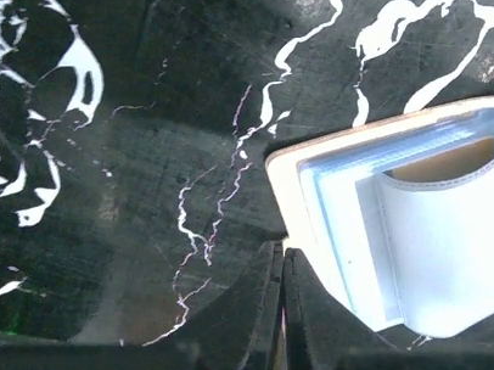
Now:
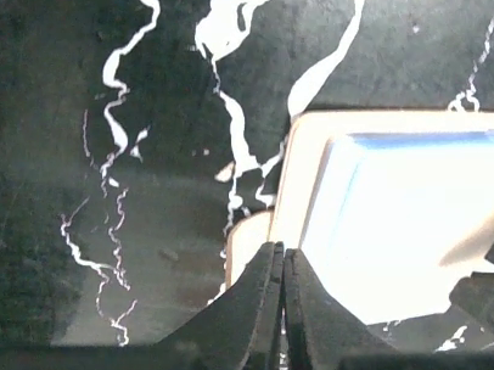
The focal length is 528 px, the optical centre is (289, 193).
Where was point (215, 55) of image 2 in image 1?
[366, 56]
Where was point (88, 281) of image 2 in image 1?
[178, 250]
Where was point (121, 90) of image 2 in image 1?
[284, 72]
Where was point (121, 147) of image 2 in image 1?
[263, 123]
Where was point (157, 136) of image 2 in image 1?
[295, 118]
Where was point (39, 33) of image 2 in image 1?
[246, 13]
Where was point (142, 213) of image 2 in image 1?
[254, 188]
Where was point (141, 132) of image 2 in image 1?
[285, 111]
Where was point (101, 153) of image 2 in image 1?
[245, 125]
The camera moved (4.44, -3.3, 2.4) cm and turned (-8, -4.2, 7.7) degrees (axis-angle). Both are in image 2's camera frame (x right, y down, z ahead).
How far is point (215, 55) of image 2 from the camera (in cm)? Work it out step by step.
In image 1: (366, 56)
Lens distortion: small
With the camera's turn undone = (366, 56) rotated by (8, 4.2, -7.7) degrees = (385, -41)
Shift in x = 385 − 215 = 170 px
Pixels from centre = 385 − 289 = 96 px
Depth = (focal length × move right − pixels from centre × move ahead) / shift = (528 × 4.44 − 96 × 2.4) / 170 = (2344.32 − 230.4) / 170 = 2113.92 / 170 = 12.4 cm
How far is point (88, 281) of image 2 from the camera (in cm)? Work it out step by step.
In image 1: (178, 250)
Lens distortion: small
With the camera's turn undone = (178, 250) rotated by (8, 4.2, -7.7) degrees = (222, 187)
Shift in x = 222 − 88 = 134 px
Pixels from centre = 222 − 289 = -67 px
Depth = (focal length × move right − pixels from centre × move ahead) / shift = (528 × 4.44 − (-67) × 2.4) / 134 = (2344.32 − (-160.8)) / 134 = 2505.12 / 134 = 18.7 cm
